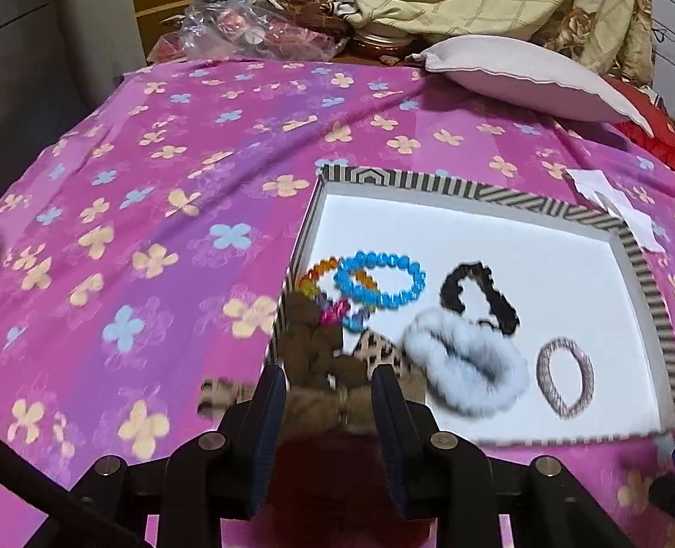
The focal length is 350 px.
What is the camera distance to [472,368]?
0.636 feet

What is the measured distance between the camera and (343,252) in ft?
0.957

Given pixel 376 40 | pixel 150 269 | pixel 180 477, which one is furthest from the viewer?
pixel 376 40

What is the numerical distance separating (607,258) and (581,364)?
0.152m

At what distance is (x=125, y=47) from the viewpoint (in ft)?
3.391

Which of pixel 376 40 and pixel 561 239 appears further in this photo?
pixel 376 40

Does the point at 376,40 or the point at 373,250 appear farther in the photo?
the point at 376,40

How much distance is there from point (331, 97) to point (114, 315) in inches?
17.31

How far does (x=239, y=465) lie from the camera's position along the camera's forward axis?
71mm

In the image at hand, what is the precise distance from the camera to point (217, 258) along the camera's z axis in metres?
0.292

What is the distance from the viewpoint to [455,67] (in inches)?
15.92

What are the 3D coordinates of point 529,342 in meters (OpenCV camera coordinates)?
(0.149, 0.052, 0.238)

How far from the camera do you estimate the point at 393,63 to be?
72.8cm

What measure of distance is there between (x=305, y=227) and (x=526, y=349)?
0.641 feet

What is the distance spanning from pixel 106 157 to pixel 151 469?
1.657ft

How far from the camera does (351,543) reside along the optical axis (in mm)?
158

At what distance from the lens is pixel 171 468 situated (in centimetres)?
6.3

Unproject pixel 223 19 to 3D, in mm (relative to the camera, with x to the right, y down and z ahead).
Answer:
(-275, -633, 667)

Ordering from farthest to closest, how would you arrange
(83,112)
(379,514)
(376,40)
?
(83,112), (376,40), (379,514)

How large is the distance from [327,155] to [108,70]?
1464mm

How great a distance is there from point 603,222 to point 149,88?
2.390 ft

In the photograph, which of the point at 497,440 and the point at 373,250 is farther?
the point at 373,250

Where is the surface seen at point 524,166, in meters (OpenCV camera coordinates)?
(0.246, -0.143, 0.401)
